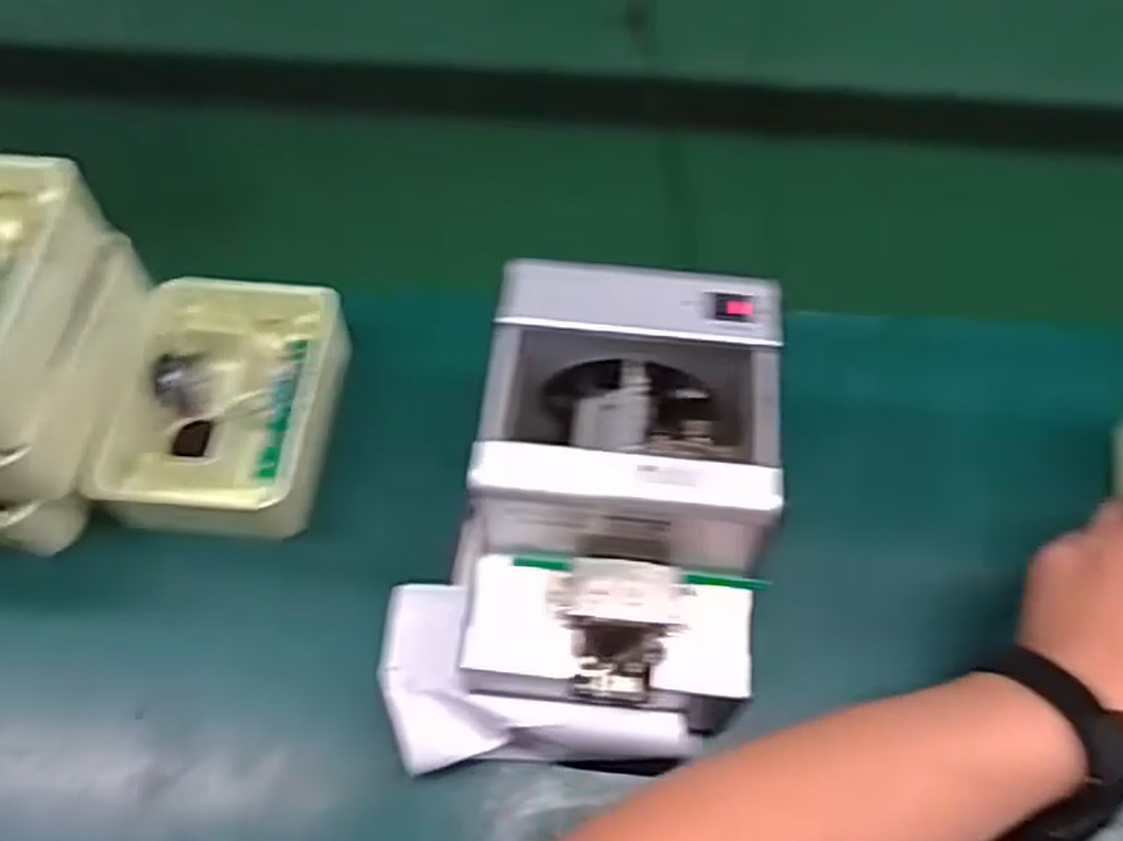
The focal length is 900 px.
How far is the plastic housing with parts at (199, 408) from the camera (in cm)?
52.2
